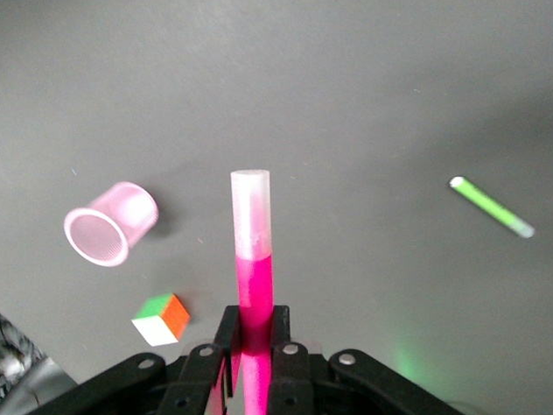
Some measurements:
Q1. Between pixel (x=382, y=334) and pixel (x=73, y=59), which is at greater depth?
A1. That's pixel (x=382, y=334).

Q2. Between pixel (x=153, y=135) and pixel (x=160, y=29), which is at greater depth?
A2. That's pixel (x=153, y=135).

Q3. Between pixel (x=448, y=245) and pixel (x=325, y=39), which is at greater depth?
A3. That's pixel (x=448, y=245).

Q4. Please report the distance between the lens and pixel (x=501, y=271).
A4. Estimated at 486 millimetres.

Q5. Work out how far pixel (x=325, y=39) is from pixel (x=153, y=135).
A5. Around 263 millimetres.

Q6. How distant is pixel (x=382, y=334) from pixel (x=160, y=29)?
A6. My estimate is 569 millimetres.

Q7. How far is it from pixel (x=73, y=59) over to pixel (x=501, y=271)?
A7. Around 665 millimetres, point to point.

